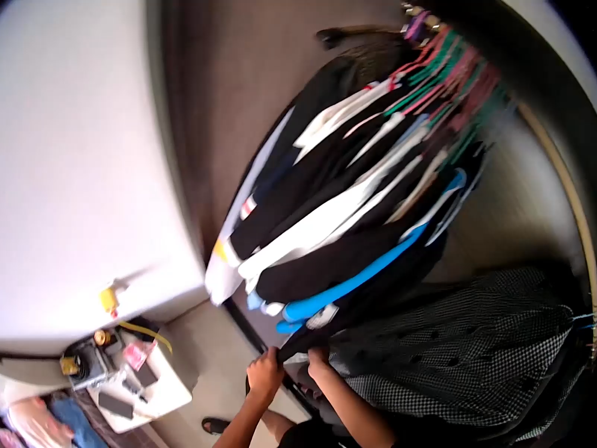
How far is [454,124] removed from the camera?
0.771ft

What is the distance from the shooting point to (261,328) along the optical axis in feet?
3.253

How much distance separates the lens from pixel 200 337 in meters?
1.145

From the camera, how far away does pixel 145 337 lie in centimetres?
61.4

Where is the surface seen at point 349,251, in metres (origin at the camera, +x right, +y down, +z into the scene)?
(0.059, 0.031, 0.261)

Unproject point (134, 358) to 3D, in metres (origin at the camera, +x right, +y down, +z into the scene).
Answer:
(-0.582, 0.487, 0.565)

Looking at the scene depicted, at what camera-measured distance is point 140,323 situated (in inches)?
25.70

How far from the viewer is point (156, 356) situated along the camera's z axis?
60.4cm

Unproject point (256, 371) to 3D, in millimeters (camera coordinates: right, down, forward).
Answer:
(-91, 338, 443)

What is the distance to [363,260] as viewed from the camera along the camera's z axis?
256 millimetres

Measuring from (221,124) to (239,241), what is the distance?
19.0 centimetres

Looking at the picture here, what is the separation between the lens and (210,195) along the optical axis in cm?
37.7

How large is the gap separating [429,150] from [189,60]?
10.78 inches

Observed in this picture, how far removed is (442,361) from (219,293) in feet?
2.010

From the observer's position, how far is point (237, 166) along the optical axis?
14.79 inches
